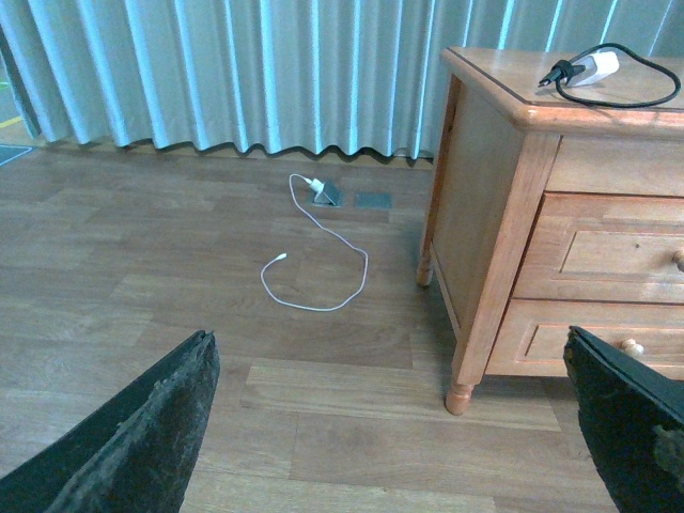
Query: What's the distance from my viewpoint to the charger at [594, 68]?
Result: About 46.0 centimetres.
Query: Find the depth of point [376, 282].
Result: About 104.1 centimetres.
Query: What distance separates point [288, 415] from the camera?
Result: About 71.9 centimetres.
